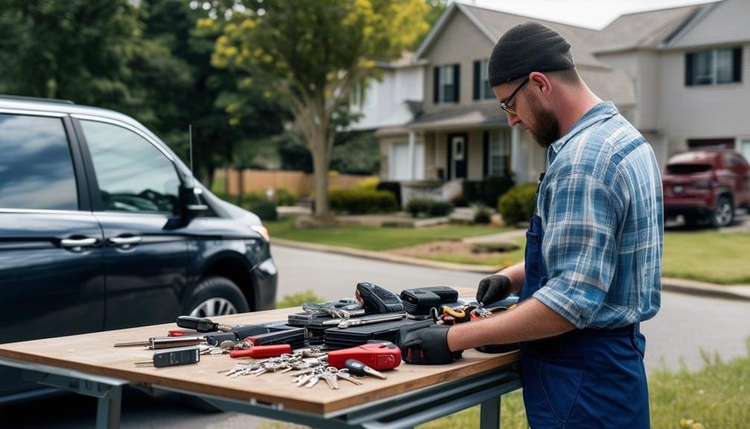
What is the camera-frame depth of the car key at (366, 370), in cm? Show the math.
Edges: (345, 362), (385, 379)
Actual size across the view ~ 13.6 cm
Size in the image = sqrt((385 - 345)**2 + (379 - 362)**2) = 43 px
Focal length ~ 890 px
Distance from the camera = focal length * actual size / size in the image = 890 * 13.6 / 43 = 281.5 cm
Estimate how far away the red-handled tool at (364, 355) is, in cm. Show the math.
Edges: (327, 353), (401, 357)
Actual size across the view ~ 24.0 cm
Size in the image = sqrt((401 - 327)**2 + (357 - 353)**2) = 74 px
Distance from the camera = focal length * actual size / size in the image = 890 * 24.0 / 74 = 288.6 cm
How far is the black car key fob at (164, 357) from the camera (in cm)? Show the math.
Edges: (135, 363), (200, 356)
Actual size across the view ~ 22.0 cm
Size in the image = sqrt((200 - 135)**2 + (363 - 356)**2) = 65 px
Distance from the camera = focal length * actual size / size in the image = 890 * 22.0 / 65 = 301.2 cm
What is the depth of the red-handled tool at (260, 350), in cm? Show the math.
Edges: (229, 354), (292, 349)
Actual size across the view ~ 22.0 cm
Size in the image = sqrt((292 - 229)**2 + (354 - 349)**2) = 63 px
Distance from the camera = focal length * actual size / size in the image = 890 * 22.0 / 63 = 310.8 cm
